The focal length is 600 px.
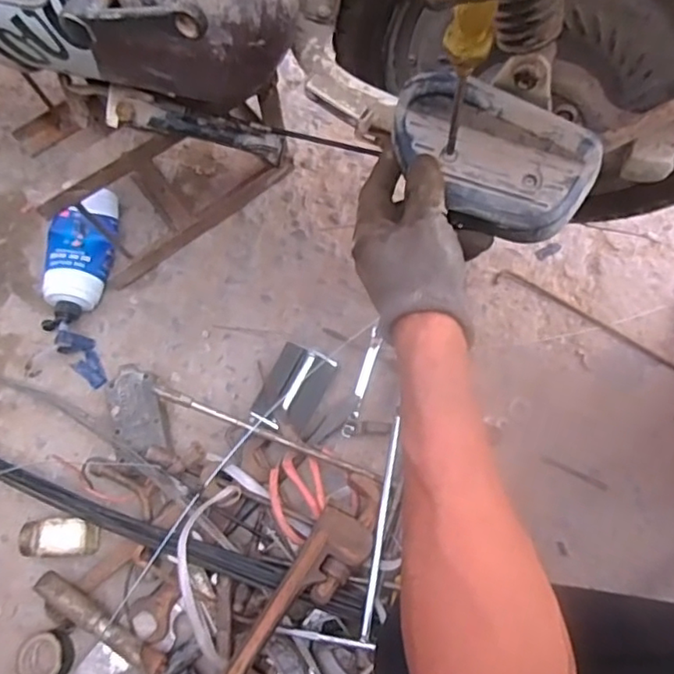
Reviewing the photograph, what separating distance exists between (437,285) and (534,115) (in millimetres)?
139

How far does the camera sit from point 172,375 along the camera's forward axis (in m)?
0.739

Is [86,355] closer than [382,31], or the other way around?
[382,31]

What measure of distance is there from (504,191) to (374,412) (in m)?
0.354

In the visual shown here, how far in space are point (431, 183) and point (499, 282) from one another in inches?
15.13

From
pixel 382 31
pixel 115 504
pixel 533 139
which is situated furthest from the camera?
pixel 115 504

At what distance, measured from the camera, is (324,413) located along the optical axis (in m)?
0.710

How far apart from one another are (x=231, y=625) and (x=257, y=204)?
0.515 m

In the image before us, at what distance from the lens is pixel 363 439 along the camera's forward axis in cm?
71.3

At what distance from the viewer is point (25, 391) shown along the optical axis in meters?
0.739

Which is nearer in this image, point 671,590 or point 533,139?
point 533,139

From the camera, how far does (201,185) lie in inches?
32.95

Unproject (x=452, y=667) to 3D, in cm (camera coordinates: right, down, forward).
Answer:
(6.1, 17.4, 31.5)

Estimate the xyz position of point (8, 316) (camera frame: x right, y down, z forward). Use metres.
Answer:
(-0.426, -0.027, 0.776)

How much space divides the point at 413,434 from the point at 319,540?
295 mm

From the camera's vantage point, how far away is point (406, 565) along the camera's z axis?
1.152 feet

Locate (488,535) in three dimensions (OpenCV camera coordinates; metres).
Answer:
(0.087, 0.114, 0.343)

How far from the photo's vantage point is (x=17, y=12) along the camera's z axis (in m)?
0.480

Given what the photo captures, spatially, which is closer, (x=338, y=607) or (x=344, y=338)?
(x=338, y=607)

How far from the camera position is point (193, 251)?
0.791m

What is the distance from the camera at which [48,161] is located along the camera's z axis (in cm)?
85.4

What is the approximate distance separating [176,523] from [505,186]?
1.534 ft

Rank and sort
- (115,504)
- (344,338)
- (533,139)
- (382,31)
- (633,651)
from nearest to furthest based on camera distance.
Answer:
(633,651), (533,139), (382,31), (115,504), (344,338)
